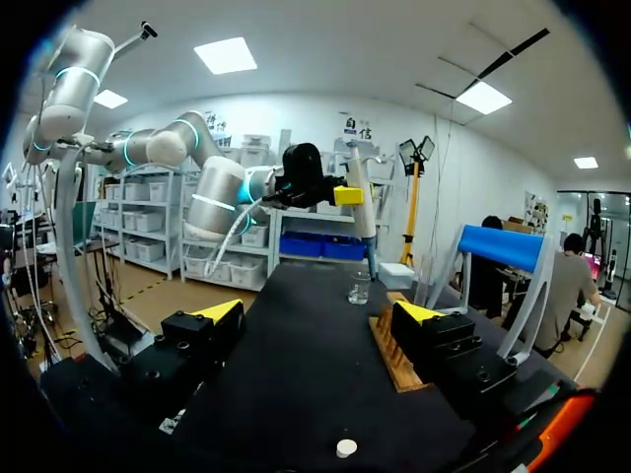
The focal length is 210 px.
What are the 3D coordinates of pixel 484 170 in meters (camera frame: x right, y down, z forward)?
(2.686, -0.967, 2.507)

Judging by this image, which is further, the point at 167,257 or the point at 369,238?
the point at 167,257

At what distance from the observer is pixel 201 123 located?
1.661ft

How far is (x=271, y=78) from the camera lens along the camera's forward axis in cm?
207.1

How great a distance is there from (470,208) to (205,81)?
422.9 centimetres

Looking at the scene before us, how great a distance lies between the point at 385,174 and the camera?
2030mm

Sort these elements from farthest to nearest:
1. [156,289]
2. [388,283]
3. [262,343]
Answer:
[156,289] > [388,283] > [262,343]

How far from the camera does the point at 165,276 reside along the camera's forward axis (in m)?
2.15

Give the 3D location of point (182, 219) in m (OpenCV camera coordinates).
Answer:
(-1.599, -0.129, 2.054)

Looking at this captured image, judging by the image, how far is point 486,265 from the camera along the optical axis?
1370 millimetres

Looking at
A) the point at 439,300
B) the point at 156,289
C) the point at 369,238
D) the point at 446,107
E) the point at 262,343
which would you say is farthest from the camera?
the point at 446,107

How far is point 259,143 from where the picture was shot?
2.07m

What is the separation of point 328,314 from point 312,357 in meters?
0.18

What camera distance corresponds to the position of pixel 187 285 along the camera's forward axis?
2094 mm

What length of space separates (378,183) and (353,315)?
5.768 feet

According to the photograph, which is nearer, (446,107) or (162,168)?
(162,168)

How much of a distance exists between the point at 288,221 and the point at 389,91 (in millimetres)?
2163

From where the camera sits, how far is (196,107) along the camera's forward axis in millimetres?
2407

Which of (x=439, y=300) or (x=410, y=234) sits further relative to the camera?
(x=410, y=234)

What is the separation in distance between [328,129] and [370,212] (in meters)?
2.53

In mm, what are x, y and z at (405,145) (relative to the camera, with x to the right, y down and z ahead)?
(969, -959, 2074)

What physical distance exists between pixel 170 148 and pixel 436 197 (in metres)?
2.94

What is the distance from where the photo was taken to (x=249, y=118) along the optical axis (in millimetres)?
2457
